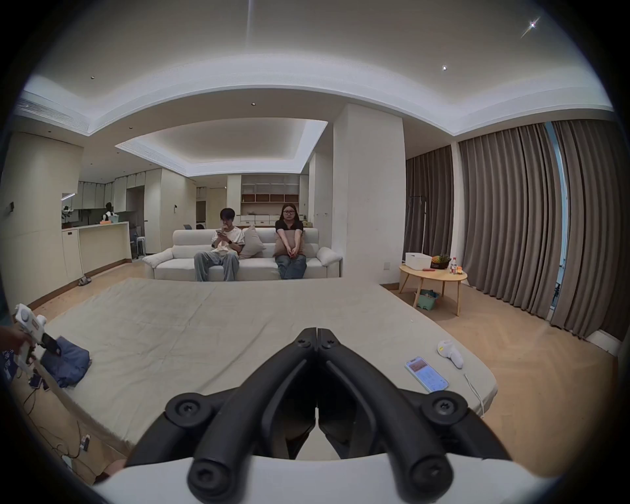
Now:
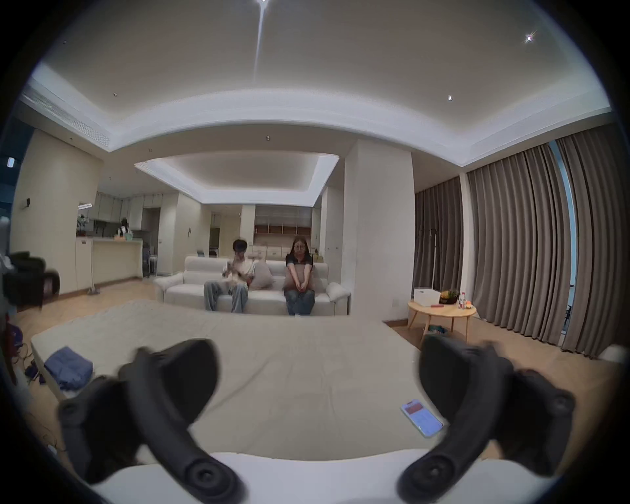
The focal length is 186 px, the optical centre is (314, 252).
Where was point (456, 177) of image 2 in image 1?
[447, 146]
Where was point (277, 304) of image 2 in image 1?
[269, 270]
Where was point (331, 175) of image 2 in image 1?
[319, 141]
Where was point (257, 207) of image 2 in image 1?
[243, 176]
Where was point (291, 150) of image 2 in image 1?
[278, 115]
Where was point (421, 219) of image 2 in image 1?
[411, 185]
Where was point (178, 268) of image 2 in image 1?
[167, 245]
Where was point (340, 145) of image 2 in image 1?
[329, 109]
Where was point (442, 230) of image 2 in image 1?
[432, 197]
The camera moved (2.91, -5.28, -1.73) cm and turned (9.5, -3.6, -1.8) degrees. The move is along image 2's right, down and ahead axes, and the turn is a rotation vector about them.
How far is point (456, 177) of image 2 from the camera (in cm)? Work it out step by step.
Match in image 1: (447, 146)
Lens distortion: too large to triangulate
Estimated depth ≈ 256.0 cm
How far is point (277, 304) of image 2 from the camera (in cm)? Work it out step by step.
Match in image 1: (269, 270)
Lens distortion: small
Without the rotation = (269, 270) rotated by (-9.5, 3.6, 1.8) degrees = (279, 300)
Disparity in y = 300 - 304 = -4 px, too small to triangulate
Estimated depth ≈ 207.7 cm
